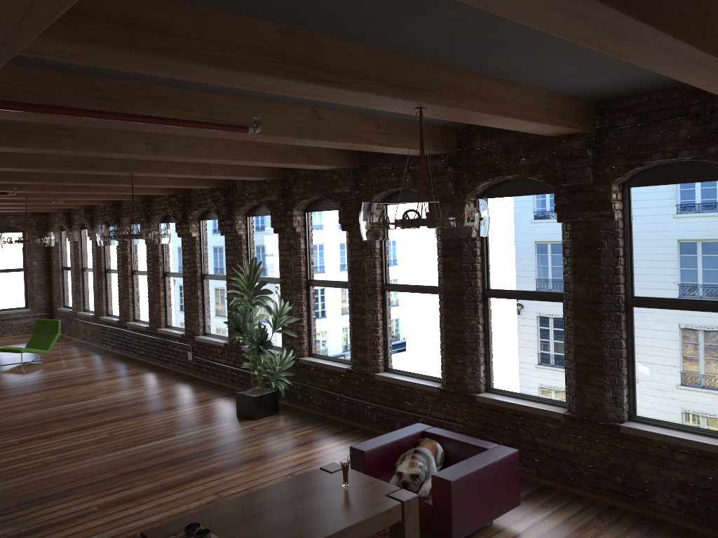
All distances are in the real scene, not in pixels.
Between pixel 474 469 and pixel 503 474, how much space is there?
38 centimetres

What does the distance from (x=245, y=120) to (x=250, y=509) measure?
8.91 ft

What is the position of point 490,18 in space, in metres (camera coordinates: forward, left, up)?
(3.04, -0.64, 1.09)

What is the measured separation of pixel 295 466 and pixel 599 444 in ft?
9.64

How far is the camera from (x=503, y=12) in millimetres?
2196

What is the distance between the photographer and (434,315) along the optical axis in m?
6.85

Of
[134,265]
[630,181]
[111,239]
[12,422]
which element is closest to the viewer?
[630,181]

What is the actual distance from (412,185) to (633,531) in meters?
3.77

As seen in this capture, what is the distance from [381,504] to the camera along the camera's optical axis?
4.12 metres

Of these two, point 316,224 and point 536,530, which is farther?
point 316,224

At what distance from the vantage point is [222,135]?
4.64m

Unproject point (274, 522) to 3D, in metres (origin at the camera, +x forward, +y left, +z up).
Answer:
(3.91, 0.53, -1.78)

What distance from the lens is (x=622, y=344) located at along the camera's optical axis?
5.21 m

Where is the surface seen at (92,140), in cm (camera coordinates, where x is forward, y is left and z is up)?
(528, 227, 85)

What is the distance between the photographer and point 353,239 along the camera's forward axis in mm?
7539

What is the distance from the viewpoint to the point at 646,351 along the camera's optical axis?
5.16 metres

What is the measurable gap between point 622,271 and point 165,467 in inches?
191

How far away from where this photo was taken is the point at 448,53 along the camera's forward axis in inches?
143

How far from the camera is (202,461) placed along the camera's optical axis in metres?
6.55

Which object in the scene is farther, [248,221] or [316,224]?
[248,221]

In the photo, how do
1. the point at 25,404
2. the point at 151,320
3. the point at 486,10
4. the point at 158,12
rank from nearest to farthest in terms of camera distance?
the point at 486,10
the point at 158,12
the point at 25,404
the point at 151,320

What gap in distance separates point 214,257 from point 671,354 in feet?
24.1
